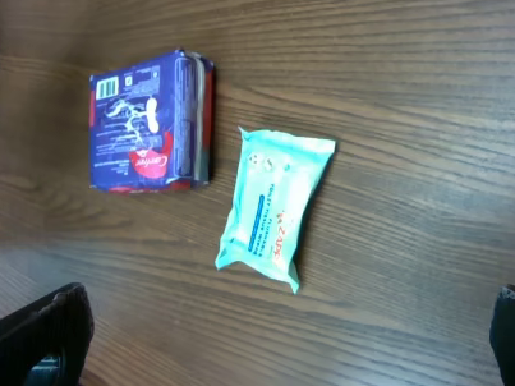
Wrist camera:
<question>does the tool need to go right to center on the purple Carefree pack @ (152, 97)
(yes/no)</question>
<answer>No.</answer>
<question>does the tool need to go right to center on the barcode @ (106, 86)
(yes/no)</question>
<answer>No.</answer>
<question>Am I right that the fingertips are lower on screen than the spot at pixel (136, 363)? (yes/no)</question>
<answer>No.</answer>
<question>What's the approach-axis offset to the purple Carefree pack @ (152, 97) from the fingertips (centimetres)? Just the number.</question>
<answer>29.2</answer>
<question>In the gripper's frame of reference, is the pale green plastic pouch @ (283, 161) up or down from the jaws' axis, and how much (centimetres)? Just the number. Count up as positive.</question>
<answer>-7.6</answer>
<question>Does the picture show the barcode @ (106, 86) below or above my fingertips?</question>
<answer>Above.</answer>
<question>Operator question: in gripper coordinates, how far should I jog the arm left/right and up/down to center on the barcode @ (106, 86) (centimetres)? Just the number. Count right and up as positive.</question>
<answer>(-18.3, -3.7)</answer>
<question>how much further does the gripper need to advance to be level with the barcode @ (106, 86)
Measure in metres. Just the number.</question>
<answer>0.328</answer>
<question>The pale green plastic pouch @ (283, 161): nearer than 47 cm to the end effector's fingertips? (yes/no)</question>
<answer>Yes.</answer>
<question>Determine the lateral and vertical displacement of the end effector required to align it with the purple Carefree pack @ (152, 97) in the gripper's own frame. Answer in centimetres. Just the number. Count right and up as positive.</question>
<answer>(-12.6, -3.8)</answer>
